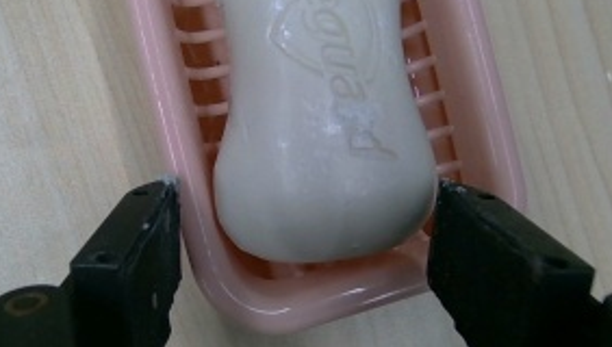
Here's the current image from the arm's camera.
How much farther into the scene does the pink soap dish at (179, 137) lie than pixel (96, 252) (mm)? Roughly is fine. Just the number.
38
Looking at this photo, what's the depth of the white soap bar at (311, 103) (mm)? Roughly is fine. Just the number.
97
dist pixel (22, 185) to pixel (257, 200) (mm)? Roughly is fine. Just the number.
73
Depth-wise, how much farther is pixel (550, 230) than pixel (189, 202) (mm)? Roughly is fine. Just the number.
61
Tell me which of pixel (31, 66) and pixel (552, 68) sits nearer to the lens.
pixel (31, 66)
Where along the depth axis is pixel (22, 185), counting from the camera (mm)? Roughly is fine. Just the number.
123
